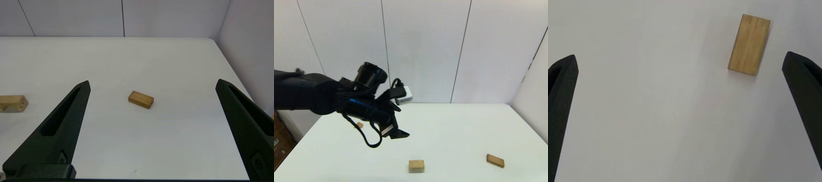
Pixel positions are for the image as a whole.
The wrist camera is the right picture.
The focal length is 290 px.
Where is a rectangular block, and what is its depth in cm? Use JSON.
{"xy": [749, 44], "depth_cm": 29.4}
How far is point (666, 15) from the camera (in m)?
0.35
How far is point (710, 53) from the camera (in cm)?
33.5
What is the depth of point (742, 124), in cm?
32.7
